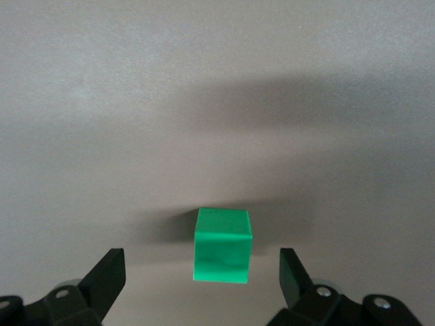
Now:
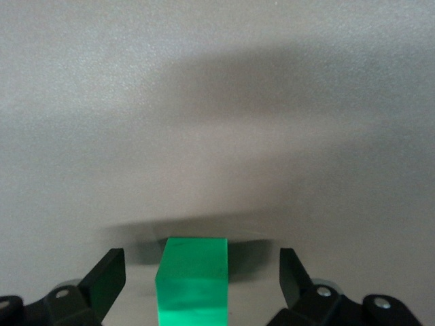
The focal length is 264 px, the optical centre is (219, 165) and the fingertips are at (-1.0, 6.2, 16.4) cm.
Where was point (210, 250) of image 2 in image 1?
[235, 217]
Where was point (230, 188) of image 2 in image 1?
[249, 180]
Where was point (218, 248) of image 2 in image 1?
[241, 217]
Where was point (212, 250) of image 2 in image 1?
[236, 218]
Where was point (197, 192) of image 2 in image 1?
[218, 183]
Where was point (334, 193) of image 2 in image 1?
[344, 187]
